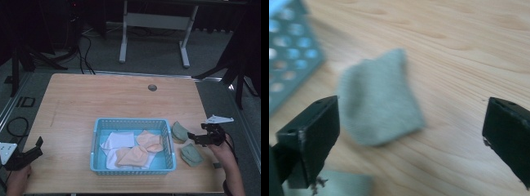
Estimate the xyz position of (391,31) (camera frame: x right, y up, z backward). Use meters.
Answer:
(-0.010, 0.081, -0.216)

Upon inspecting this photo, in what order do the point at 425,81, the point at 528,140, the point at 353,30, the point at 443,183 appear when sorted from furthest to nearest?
the point at 353,30 → the point at 425,81 → the point at 443,183 → the point at 528,140

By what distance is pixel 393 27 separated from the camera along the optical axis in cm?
21.9

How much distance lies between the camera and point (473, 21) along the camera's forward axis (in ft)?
0.73

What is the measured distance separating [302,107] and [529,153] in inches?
6.96

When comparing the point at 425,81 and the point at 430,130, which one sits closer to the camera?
the point at 430,130

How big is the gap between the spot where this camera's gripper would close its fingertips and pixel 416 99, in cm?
6.2

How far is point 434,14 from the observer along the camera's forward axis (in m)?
0.23

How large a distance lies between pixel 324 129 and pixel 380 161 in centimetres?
8.3

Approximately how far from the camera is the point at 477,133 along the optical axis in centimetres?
15.9

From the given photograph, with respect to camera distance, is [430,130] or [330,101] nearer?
[330,101]

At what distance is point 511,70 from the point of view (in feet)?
0.62

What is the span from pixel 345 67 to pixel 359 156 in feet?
0.32

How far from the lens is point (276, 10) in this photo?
0.11m

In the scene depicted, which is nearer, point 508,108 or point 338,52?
point 508,108

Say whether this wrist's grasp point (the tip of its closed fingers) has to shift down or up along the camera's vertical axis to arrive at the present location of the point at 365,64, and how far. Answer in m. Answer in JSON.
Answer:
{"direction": "up", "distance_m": 0.039}

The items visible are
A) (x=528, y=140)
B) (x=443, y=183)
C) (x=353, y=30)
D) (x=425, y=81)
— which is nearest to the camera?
(x=528, y=140)

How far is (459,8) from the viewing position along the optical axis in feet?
0.77

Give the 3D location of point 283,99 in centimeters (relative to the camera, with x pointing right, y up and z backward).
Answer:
(-11.3, -0.2, -16.7)

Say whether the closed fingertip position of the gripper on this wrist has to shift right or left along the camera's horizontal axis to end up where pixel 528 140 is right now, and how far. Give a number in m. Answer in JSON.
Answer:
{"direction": "right", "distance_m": 0.043}

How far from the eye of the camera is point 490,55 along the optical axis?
198 millimetres

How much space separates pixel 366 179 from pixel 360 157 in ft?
0.06

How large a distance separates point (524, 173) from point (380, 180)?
0.10 m

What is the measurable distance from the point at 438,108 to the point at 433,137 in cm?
2.8

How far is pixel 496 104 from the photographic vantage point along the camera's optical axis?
0.09 meters

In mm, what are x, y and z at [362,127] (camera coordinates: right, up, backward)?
(-31, -25, -146)

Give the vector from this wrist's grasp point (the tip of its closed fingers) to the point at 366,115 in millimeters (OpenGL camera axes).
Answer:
(-33, -9, -39)
